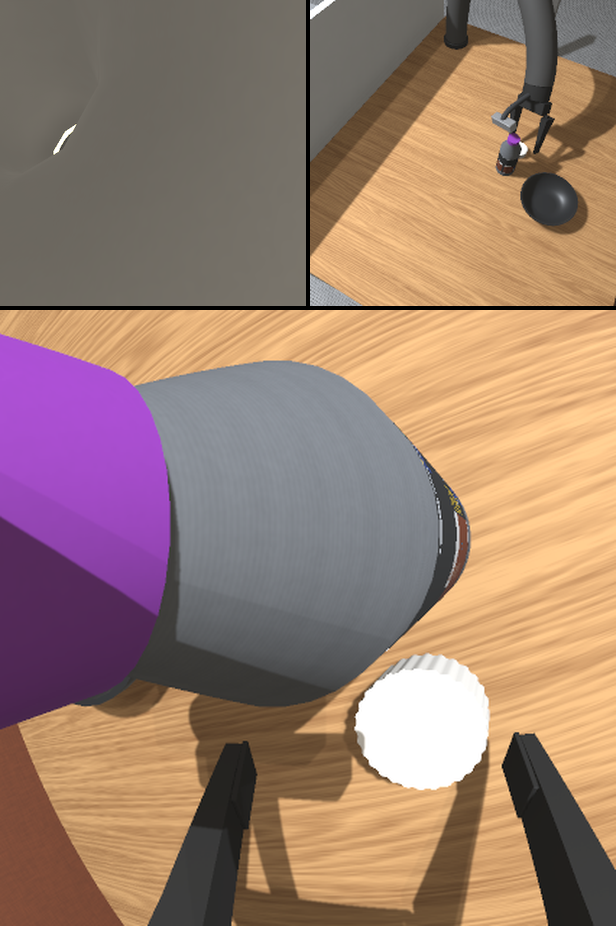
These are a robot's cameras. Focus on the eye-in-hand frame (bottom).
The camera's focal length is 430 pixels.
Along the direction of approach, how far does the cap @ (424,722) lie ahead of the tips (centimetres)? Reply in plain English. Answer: Along the gripper's pointing direction, the cap @ (424,722) lies ahead of the fingertips by 1.4 centimetres.
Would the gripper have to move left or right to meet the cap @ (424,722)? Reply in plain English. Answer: For alignment with the cap @ (424,722), the direction of travel is right.
